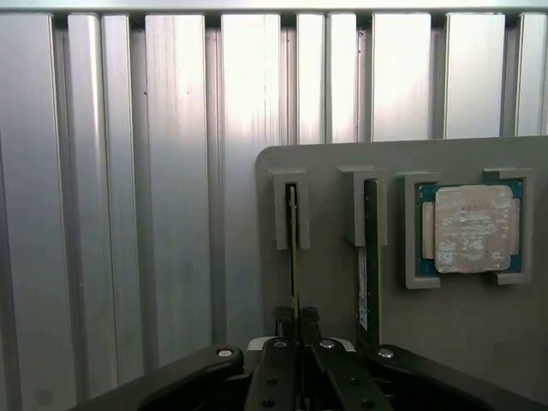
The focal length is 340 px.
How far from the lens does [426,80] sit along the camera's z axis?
0.577 ft

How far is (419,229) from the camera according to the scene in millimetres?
162

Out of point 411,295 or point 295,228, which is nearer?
point 295,228

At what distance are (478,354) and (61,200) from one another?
9.39 inches

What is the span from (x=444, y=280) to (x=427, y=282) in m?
0.017

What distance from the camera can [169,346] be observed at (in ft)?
0.606

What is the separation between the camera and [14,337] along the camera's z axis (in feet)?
0.603

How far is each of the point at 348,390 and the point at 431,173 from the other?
0.117 meters

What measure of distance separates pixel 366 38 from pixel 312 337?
152mm

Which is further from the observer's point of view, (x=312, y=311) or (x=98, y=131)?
(x=98, y=131)

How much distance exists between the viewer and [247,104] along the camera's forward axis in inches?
6.93

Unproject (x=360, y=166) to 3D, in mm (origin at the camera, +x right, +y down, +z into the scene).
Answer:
(44, -22, 170)

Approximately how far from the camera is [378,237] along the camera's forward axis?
14.7 cm

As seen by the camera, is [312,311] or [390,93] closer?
[312,311]

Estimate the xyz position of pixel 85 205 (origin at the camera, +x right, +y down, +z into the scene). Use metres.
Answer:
(-0.101, -0.002, 0.180)

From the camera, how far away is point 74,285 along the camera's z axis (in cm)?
18.2

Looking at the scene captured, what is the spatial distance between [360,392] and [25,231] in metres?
0.187

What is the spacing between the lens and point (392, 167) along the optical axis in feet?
0.558

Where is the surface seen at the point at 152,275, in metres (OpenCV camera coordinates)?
(-0.065, 0.036, 0.182)

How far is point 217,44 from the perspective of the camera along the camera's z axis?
17.7 cm

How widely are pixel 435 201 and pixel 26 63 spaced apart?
218 mm
